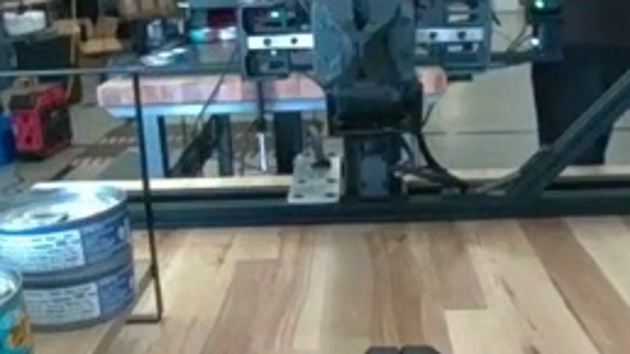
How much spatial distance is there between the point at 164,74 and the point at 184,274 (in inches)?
49.32

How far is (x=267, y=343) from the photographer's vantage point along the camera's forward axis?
0.530 meters

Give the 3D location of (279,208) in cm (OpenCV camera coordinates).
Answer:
(-3.4, 3.2, 76.5)

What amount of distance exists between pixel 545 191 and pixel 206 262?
33.7cm

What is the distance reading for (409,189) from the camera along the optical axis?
805 millimetres

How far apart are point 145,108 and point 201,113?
0.129 meters

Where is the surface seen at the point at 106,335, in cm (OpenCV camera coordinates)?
(-12.1, 9.3, 45.6)

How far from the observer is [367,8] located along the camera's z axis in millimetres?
573

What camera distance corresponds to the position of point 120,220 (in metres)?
0.479

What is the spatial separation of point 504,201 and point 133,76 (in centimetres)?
119.0

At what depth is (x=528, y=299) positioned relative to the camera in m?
0.574

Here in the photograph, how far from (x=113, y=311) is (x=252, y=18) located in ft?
0.808

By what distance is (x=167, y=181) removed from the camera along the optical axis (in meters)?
0.875

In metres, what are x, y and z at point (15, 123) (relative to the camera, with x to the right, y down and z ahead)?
(-1.783, -0.311, 4.807)

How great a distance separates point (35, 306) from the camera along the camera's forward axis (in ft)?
1.496

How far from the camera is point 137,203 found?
802mm

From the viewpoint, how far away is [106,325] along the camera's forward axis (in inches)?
18.24
